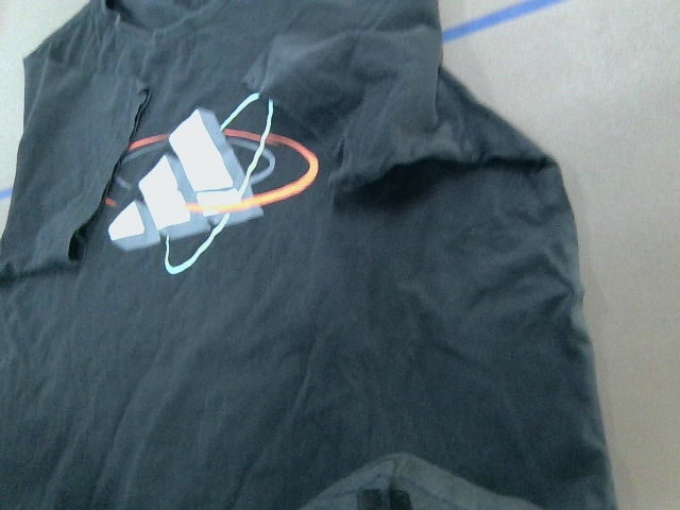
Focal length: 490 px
Pixel <387, 95> has a depth from the camera of 364 millimetres.
The extra depth of pixel <77, 290> over pixel <543, 223> is 147 millimetres.
A straight line from pixel <73, 239> to pixel <387, 95> would be 318 millimetres long.
The vector from pixel <468, 58> to pixel <60, 425> has a length of 447 millimetres.
The nearer to the camera, of pixel <60, 425> and pixel <228, 415>, is pixel <228, 415>.
The camera depth at pixel <468, 58> is 350 millimetres.
